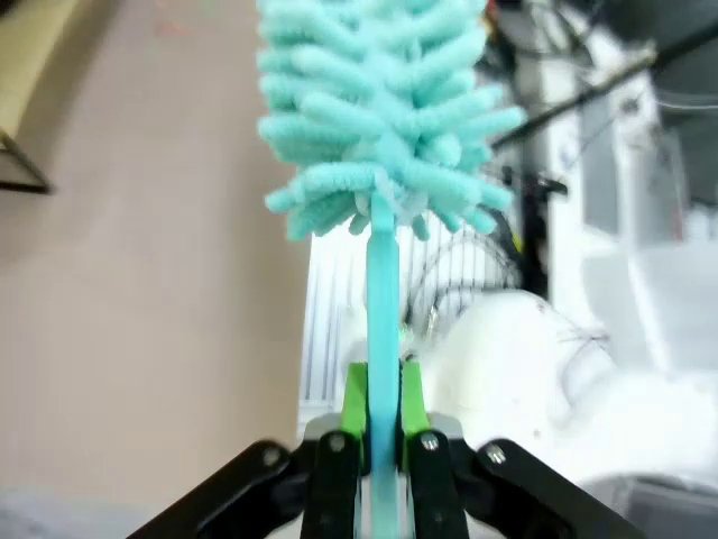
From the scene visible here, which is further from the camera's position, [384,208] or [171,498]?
[171,498]

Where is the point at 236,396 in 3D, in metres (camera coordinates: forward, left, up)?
(0.507, 0.163, -0.160)

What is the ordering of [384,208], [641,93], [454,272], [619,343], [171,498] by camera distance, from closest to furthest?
1. [384,208]
2. [171,498]
3. [619,343]
4. [454,272]
5. [641,93]

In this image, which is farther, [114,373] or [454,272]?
[454,272]

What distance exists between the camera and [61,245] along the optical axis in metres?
0.44

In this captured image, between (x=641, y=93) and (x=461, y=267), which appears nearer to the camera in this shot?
(x=461, y=267)

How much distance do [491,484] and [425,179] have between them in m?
0.08

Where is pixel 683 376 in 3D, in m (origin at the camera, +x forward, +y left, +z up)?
(0.527, -0.559, -0.174)

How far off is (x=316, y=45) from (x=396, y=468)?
12.2cm

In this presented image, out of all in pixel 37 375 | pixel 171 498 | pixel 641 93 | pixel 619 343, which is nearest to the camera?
pixel 37 375

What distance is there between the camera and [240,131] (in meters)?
0.54

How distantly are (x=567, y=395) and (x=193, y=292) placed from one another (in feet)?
2.38

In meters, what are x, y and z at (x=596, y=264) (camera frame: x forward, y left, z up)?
(0.627, -0.412, 0.020)

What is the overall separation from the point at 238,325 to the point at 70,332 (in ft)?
0.76

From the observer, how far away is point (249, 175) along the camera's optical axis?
1.777 ft

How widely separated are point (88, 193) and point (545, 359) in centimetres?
58.8

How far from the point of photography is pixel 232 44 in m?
0.55

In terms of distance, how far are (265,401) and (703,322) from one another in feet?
2.17

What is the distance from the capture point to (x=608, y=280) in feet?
1.97

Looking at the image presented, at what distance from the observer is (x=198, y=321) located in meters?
0.50

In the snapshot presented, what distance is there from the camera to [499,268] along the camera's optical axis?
0.83m

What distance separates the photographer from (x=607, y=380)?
2.332 ft

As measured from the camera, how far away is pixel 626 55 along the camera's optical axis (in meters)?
0.91
